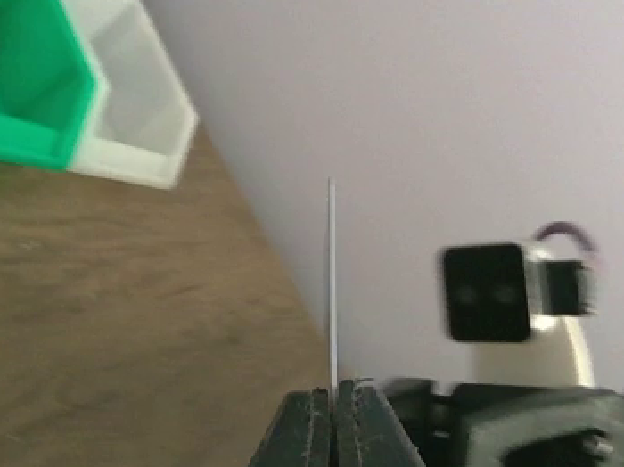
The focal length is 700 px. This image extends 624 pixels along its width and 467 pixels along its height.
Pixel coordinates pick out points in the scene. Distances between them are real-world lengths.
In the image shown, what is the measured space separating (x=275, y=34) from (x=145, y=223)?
0.334 meters

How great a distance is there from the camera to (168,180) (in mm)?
604

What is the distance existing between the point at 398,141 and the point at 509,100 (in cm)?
12.8

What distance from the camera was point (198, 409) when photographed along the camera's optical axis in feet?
1.742

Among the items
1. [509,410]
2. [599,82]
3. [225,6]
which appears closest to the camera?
[509,410]

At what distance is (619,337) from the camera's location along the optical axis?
2.311 feet

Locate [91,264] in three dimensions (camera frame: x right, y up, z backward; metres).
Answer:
(-0.161, -0.022, -0.518)

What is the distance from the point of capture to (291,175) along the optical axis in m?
0.823

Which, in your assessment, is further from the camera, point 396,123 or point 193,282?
point 396,123

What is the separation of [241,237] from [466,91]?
28.7 cm

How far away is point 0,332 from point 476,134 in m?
0.511

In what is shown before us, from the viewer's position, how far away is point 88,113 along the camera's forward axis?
0.493m

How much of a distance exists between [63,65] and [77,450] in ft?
0.864

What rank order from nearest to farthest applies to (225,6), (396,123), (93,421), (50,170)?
1. (93,421)
2. (50,170)
3. (396,123)
4. (225,6)

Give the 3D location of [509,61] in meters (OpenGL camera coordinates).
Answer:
(0.209, 0.183, -0.724)

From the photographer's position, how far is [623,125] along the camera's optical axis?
2.252ft

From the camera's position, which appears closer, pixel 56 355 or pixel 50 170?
pixel 56 355

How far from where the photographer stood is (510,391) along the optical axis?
0.272m

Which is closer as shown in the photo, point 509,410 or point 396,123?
point 509,410

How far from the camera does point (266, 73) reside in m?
0.829

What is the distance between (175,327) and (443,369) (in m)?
0.338

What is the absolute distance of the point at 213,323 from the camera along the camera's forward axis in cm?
60.6

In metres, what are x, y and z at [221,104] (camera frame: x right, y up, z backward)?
(-0.110, 0.159, -0.851)
